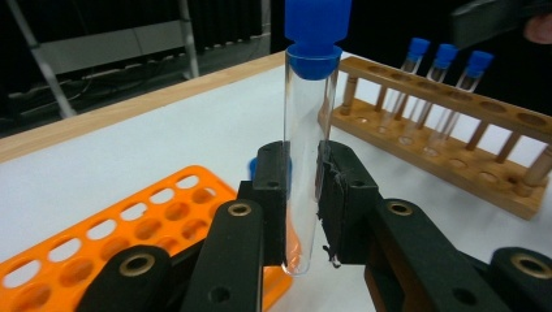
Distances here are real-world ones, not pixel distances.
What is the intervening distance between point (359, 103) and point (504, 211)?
21.0 cm

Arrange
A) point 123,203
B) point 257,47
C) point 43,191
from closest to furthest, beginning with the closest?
point 123,203 < point 43,191 < point 257,47

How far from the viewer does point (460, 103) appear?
26.6 cm

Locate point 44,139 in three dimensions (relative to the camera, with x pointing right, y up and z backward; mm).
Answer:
(-310, 23, -375)

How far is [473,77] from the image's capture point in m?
0.263

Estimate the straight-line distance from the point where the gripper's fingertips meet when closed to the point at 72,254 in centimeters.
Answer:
17.6

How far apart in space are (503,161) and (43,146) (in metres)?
0.553

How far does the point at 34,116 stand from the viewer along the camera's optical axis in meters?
1.538

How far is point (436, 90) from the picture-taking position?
0.936 ft

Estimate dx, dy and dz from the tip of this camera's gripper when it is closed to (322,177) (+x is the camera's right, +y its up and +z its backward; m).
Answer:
(0.004, 0.001, 0.028)

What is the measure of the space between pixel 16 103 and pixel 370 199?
7.229ft

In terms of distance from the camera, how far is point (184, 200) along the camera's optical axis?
212mm

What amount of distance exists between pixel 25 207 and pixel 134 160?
103 mm

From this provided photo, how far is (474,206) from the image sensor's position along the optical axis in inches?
10.96

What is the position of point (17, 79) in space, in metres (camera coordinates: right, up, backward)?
(-1.482, 0.440, -1.608)

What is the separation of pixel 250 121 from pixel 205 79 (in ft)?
0.661

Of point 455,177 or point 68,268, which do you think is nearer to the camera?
point 68,268

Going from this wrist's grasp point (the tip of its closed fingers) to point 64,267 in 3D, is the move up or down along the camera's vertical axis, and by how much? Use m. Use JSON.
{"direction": "down", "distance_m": 0.059}

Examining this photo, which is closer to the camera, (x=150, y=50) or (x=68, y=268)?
(x=68, y=268)

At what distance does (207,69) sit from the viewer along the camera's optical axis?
6.802 feet

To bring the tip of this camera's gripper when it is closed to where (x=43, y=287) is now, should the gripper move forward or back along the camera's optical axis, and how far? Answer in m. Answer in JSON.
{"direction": "forward", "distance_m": 0.046}

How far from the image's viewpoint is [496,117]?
250mm

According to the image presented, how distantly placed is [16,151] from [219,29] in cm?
222.5

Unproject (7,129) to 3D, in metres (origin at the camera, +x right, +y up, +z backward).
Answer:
(-1.371, 0.139, -1.430)

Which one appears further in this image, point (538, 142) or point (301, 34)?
point (538, 142)

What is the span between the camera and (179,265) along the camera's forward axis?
66 millimetres

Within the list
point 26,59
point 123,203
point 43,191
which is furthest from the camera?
point 26,59
